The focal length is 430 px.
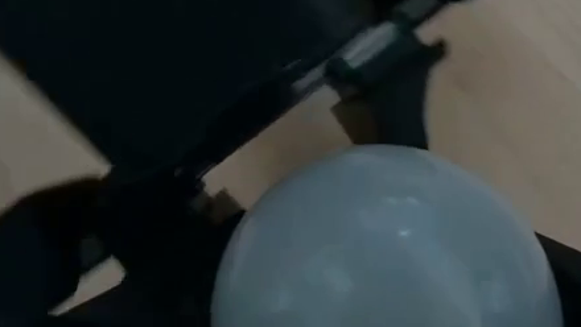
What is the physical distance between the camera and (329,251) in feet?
0.221

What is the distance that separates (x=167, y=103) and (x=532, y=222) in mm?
188

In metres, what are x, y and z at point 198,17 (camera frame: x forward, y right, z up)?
(0.059, -0.012, 0.020)

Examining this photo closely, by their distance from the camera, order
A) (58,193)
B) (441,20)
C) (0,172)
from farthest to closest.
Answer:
(0,172), (441,20), (58,193)

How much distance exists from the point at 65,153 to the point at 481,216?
0.228 metres

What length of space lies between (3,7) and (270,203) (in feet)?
0.156

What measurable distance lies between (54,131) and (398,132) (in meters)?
0.198

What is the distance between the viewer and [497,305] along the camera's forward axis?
0.064 meters

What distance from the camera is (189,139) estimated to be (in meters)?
0.064

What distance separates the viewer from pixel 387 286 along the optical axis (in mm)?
64

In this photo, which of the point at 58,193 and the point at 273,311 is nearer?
the point at 273,311

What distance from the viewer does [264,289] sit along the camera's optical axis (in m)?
0.070

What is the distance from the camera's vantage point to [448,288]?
63 mm

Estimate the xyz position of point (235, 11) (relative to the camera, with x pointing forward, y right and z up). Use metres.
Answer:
(0.060, -0.007, 0.021)

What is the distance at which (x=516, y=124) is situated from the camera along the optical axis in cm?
20.1

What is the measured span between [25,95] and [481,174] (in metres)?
0.247

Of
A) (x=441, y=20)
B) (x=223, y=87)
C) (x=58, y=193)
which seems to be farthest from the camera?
(x=441, y=20)

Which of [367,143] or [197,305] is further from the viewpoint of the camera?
[367,143]

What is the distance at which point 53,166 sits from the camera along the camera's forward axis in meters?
0.239

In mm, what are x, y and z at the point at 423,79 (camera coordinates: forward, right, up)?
(123, 39, 25)

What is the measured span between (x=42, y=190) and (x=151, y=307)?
74 mm

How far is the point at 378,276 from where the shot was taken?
0.212 ft
